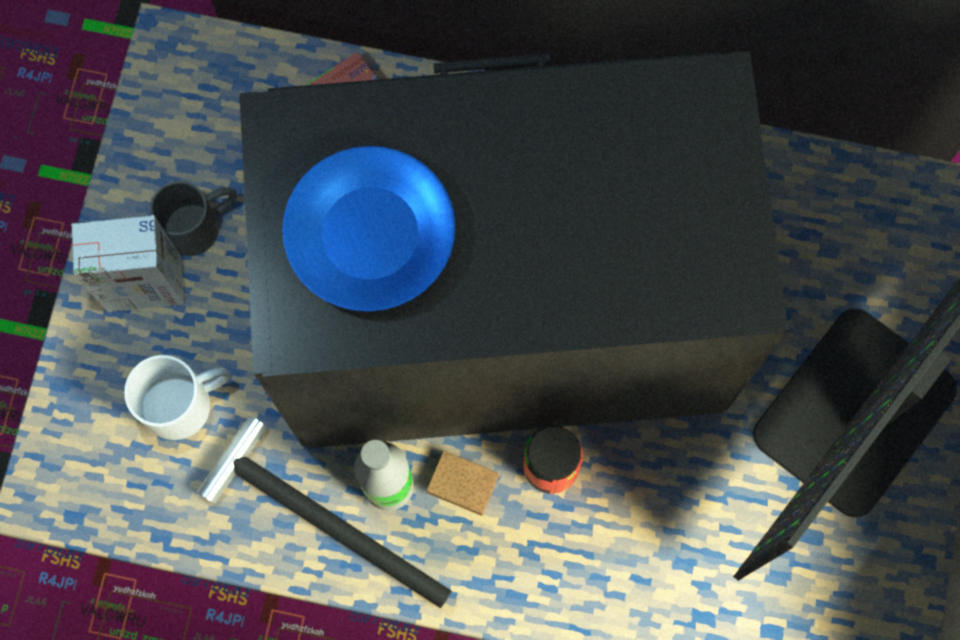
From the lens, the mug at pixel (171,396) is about 2.0 m away.
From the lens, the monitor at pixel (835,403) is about 1.9 m away.
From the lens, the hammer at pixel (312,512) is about 1.9 m away.
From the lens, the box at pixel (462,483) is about 1.9 m away.
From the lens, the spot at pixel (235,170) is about 2.0 m away.
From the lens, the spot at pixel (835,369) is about 2.0 m away.
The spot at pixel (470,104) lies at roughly 1.6 m from the camera.
